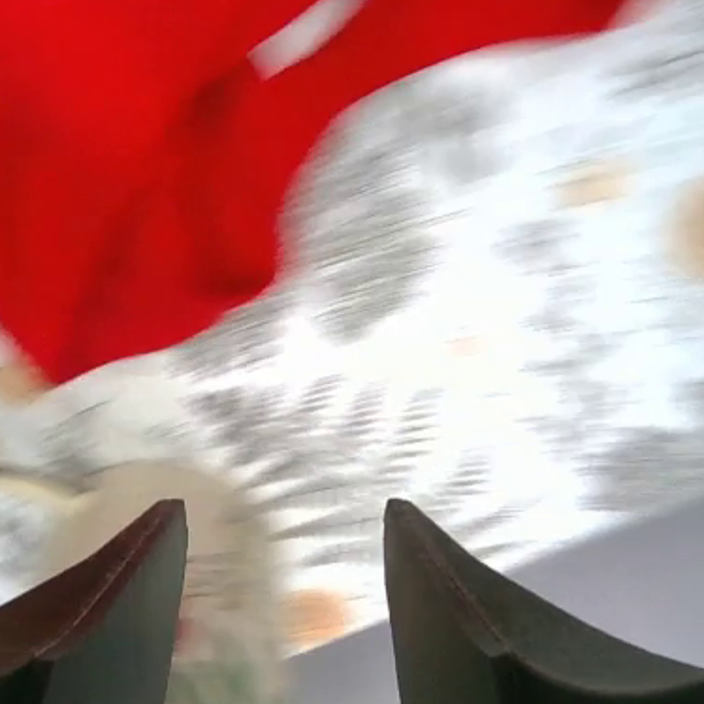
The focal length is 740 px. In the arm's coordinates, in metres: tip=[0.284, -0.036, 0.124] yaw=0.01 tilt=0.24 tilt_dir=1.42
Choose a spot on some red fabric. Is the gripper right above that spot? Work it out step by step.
Red fabric: pixel (61, 113)
Going straight down, the gripper lands at: (269, 254)
Offset right in the picture ≈ -0.059 m
Offset up in the picture ≈ 0.047 m
Picture right, in the arm's axes = (cos(yaw), sin(yaw)) = (cos(0.01), sin(0.01)) = (1.000, 0.010)
Picture up, in the arm's axes = (-sin(yaw), cos(yaw)) = (-0.010, 1.000)
Move = offset right × picture right + offset up × picture up = -0.059 × (1.000, 0.010) + 0.047 × (-0.010, 1.000) = (-0.059, 0.046) m
Target = tip + move = (0.284, -0.036) + (-0.059, 0.046) = (0.225, 0.010) m
Length of the move = √((-0.059)² + 0.046²) = 0.075 m
Lined up (within 0.02 m)? 0.075 ≥ 0.02, so no
